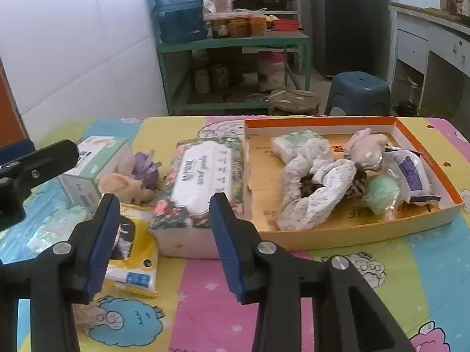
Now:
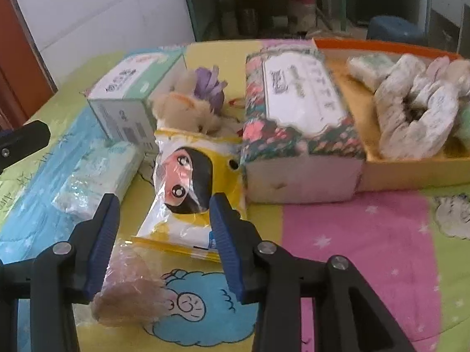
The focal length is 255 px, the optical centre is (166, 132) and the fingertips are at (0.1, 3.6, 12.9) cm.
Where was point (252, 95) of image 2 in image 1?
[168, 180]
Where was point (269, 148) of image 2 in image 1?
[166, 221]
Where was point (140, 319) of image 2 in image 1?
[80, 324]
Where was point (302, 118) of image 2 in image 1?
[194, 201]
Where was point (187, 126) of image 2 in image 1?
[122, 199]
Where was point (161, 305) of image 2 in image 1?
[95, 318]
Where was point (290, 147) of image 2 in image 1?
[180, 221]
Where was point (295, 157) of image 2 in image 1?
[184, 228]
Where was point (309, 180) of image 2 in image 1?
[197, 244]
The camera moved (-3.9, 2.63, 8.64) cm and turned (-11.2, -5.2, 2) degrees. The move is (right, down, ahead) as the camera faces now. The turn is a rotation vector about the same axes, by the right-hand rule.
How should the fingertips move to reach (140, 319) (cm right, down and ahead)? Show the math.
In image 1: (80, 324)
Lens distortion: too large to triangulate
Estimated depth ~ 12.0 cm
Right of the camera ~ -1.5 cm
Down from the camera ~ 11.1 cm
From the fingertips = (right, down, depth) - fingertips = (-1.5, 11.1, 12.0) - (0.1, 3.6, 12.9) = (-1.6, 7.5, -0.9) cm
Between the fingers? no
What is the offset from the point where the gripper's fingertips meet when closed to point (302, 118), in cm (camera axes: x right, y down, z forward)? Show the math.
In image 1: (194, 201)
Lens distortion: too large to triangulate
Estimated depth ~ 14.8 cm
Right of the camera ~ 8.9 cm
Down from the camera ~ -0.9 cm
From the fingertips = (right, down, depth) - fingertips = (8.9, -0.9, 14.8) - (0.1, 3.6, 12.9) = (8.8, -4.5, 1.9) cm
Between the fingers? no
